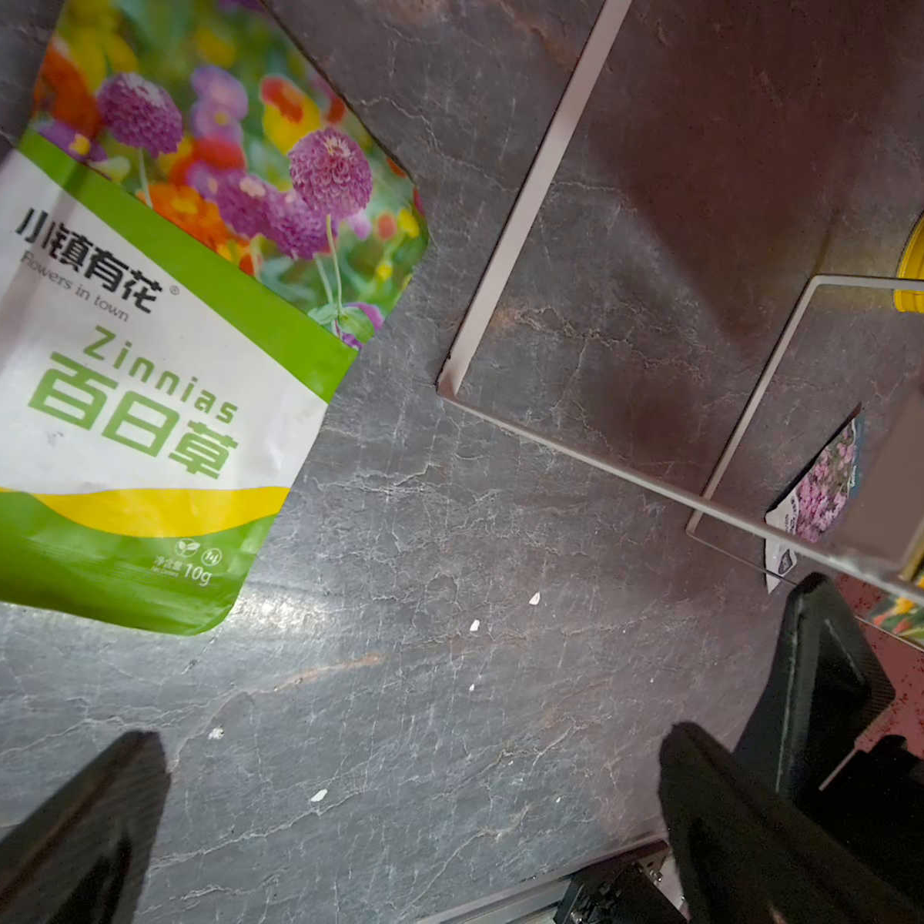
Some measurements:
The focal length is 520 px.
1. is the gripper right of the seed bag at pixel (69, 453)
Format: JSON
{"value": true}
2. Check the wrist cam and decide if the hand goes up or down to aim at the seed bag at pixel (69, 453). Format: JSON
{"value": "up"}
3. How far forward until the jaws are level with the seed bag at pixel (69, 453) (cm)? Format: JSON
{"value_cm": 7.6}
